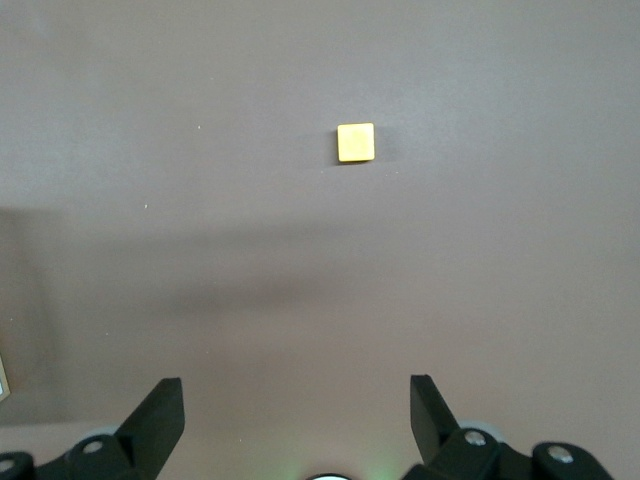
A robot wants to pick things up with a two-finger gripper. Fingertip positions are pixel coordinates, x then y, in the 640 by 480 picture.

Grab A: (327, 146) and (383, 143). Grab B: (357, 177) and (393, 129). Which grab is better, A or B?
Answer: A

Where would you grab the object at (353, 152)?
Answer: [[332, 144], [378, 142]]

